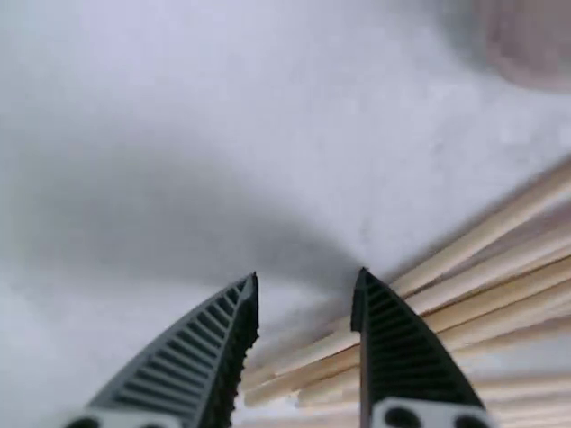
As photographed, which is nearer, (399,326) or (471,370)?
(399,326)

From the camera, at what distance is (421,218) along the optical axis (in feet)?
0.406

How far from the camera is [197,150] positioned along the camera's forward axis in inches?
4.44

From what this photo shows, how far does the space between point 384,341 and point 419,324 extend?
1.1 cm

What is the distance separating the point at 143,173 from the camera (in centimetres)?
11.6

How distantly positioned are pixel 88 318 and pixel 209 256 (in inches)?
2.11

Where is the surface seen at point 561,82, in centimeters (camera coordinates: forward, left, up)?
(9.8, -6.6, 3.2)

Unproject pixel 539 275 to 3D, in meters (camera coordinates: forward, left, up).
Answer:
(0.129, -0.080, -0.020)

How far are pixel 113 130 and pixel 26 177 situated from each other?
3.1cm

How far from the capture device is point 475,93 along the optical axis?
0.104 meters

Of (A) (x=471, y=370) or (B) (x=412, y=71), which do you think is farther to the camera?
(A) (x=471, y=370)

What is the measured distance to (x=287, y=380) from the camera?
6.53 inches

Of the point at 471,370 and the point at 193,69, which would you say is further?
the point at 471,370

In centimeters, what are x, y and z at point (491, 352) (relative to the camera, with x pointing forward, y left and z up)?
(15.3, -7.7, -5.2)

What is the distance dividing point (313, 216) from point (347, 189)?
0.013 meters

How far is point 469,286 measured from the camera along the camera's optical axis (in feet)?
0.432

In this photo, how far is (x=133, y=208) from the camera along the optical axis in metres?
0.122

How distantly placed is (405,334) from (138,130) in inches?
3.41

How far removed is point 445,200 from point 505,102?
30 mm

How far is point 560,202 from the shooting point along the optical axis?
4.62 inches

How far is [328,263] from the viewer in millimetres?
133
